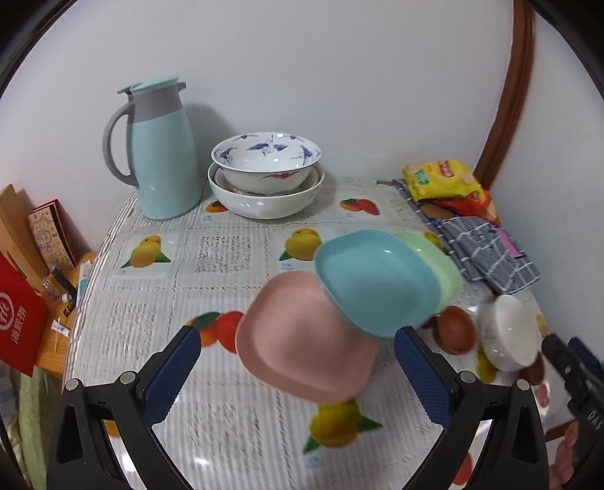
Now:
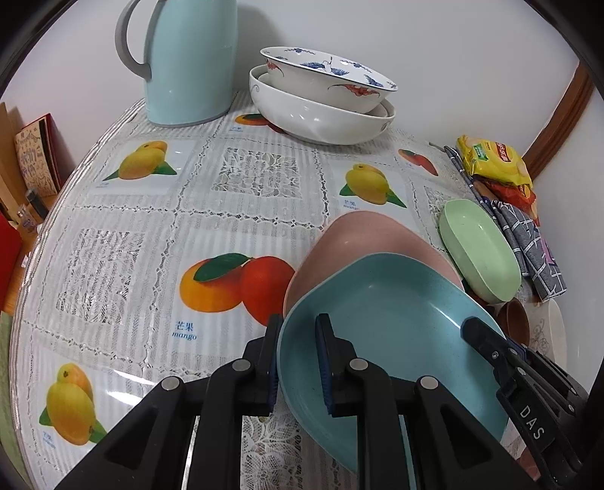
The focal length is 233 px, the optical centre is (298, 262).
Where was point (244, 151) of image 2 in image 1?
[213, 238]
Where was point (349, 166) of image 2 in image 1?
[289, 234]
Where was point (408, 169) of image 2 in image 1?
[346, 218]
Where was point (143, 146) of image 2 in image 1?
[144, 240]
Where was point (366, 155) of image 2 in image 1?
[307, 218]
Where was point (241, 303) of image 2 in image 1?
[217, 341]
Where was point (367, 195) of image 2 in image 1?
[301, 255]
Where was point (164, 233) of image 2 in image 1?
[168, 303]
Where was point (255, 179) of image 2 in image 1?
[222, 260]
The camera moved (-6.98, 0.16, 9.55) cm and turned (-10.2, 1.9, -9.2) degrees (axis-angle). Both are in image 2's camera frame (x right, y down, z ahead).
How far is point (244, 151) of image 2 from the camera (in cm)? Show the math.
In image 1: (213, 238)
Lens distortion: too large to triangulate
Depth ~ 22.3 cm
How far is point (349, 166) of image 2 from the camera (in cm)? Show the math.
In image 1: (289, 234)
Lens distortion: too large to triangulate
Depth ~ 24.2 cm
